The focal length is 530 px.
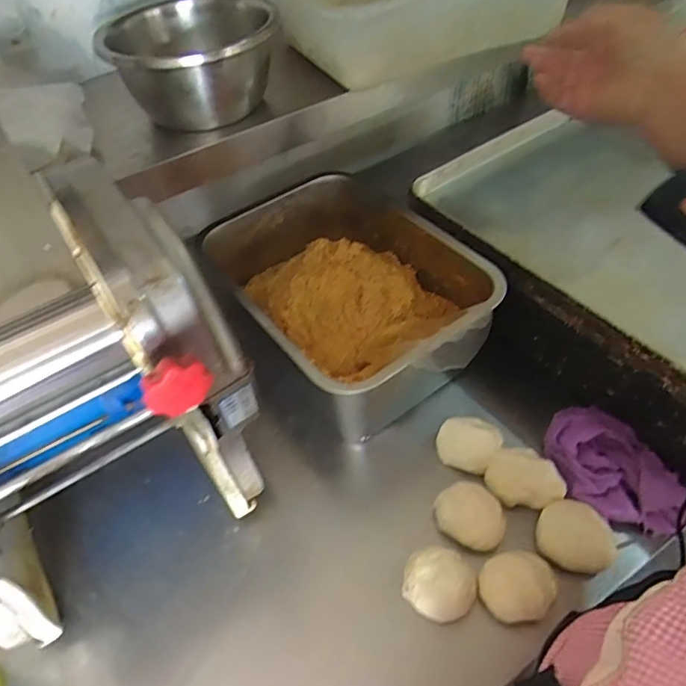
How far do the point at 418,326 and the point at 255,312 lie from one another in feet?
0.630

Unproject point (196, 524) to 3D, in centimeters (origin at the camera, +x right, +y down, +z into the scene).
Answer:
(-17.0, 21.1, 61.0)

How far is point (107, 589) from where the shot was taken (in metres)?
0.577

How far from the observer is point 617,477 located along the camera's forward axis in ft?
1.932

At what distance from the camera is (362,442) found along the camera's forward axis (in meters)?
0.662

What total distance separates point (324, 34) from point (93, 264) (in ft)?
1.328

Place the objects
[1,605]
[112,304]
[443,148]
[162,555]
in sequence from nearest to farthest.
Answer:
1. [112,304]
2. [1,605]
3. [162,555]
4. [443,148]

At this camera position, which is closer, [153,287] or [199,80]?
[153,287]

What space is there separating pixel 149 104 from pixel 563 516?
0.627 meters

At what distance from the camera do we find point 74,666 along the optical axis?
52.5 centimetres

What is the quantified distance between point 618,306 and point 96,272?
1.994 feet

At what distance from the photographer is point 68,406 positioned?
403 mm

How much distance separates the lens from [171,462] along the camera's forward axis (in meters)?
0.664

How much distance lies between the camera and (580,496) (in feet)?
1.937

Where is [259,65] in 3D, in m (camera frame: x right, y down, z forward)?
(-0.091, -0.300, 0.579)

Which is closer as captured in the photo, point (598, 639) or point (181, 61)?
point (598, 639)

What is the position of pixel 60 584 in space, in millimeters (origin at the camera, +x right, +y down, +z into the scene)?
(-316, 270, 581)

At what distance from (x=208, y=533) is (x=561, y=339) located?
48.0 centimetres

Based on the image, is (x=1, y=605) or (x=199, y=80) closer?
(x=1, y=605)

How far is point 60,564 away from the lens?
0.598 metres

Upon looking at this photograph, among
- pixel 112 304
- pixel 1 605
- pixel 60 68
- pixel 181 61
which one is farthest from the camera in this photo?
pixel 60 68

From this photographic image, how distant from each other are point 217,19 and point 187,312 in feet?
1.413

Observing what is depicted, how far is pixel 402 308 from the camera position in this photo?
699 millimetres
